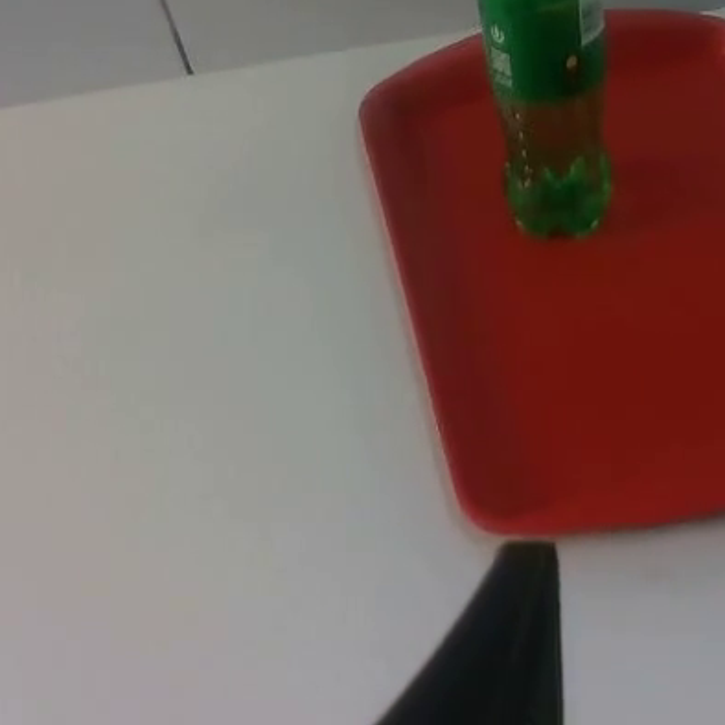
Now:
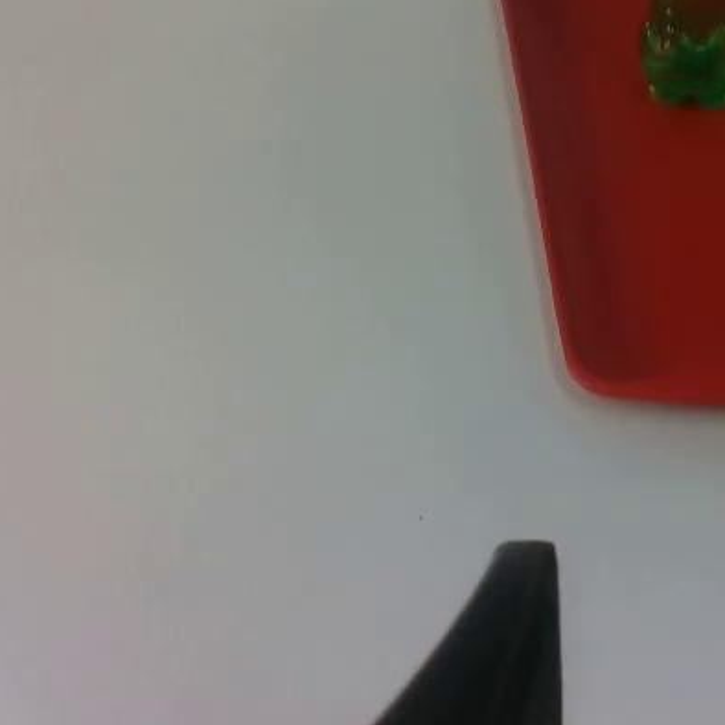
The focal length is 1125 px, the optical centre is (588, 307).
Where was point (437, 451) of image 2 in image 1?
[337, 614]
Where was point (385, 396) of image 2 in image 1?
[280, 563]
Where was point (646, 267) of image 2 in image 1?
[530, 400]
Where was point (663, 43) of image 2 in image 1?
[523, 182]
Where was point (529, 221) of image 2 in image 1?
[411, 367]
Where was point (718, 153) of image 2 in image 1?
[589, 280]
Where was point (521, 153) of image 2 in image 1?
[399, 300]
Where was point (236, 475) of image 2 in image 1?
[132, 666]
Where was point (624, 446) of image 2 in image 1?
hidden
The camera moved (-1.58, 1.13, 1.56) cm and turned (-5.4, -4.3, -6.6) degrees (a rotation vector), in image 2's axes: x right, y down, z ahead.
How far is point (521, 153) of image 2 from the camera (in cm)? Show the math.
Same point in image 1: (399, 300)
Lens distortion: small
Corrected for the turn = (399, 300) rotated by (5.4, 4.3, 6.6) degrees = (492, 178)
Shift in x = 492 - 521 = -29 px
Pixels from centre = 492 - 588 = -96 px
Depth = (focal length * move right - pixels from centre * move ahead) / shift = (1125 * (-1.58) - (-96) * 1.56) / (-29) = (-1777.5 - (-149.76)) / (-29) = -1627.74 / (-29) = 56.1 cm
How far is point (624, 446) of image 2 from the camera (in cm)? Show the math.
Same point in image 1: hidden, so can't triangulate
Estimated depth ~ 46.0 cm
